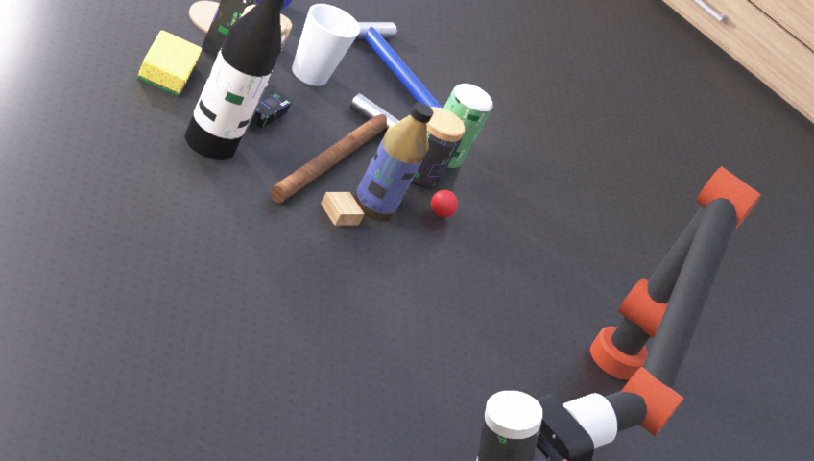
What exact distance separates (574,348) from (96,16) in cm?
86.8

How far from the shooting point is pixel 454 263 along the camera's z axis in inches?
94.43

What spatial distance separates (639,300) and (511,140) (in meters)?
0.53

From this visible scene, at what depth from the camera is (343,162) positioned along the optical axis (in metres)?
2.48

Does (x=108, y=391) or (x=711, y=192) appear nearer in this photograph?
(x=108, y=391)

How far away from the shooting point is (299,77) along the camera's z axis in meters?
2.61

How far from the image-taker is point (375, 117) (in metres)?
2.57

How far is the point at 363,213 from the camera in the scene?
2.36 meters

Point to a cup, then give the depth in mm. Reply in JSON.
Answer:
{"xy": [323, 43], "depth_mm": 2556}

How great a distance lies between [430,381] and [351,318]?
135 mm

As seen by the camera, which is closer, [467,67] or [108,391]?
[108,391]

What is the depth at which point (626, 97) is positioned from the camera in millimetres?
3035

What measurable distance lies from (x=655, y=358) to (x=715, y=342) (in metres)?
0.46

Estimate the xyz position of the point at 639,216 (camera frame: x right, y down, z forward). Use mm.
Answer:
(380, -23, 2723)

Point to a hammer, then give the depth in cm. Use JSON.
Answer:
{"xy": [338, 149], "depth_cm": 245.4}

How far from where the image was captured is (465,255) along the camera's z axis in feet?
7.96

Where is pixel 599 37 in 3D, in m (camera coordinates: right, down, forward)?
(0.367, -0.367, 3.181)

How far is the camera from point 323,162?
7.917 feet

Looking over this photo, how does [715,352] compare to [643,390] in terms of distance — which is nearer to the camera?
[643,390]
